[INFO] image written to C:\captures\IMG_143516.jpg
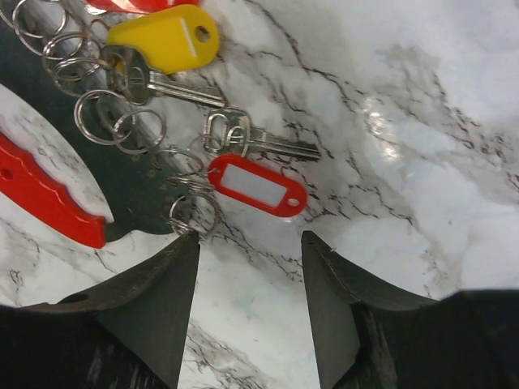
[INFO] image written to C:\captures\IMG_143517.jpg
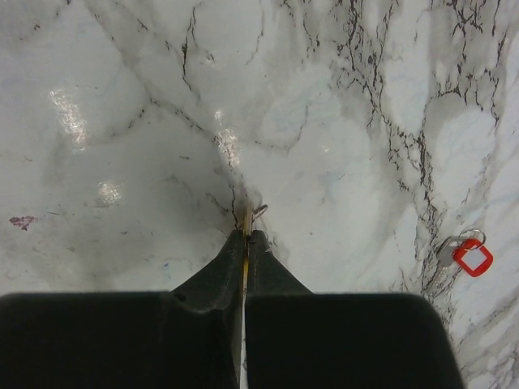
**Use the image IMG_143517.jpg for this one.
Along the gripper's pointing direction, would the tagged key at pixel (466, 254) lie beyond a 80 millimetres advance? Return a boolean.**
False

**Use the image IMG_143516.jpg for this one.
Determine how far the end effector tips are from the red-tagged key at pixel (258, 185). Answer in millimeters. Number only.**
26

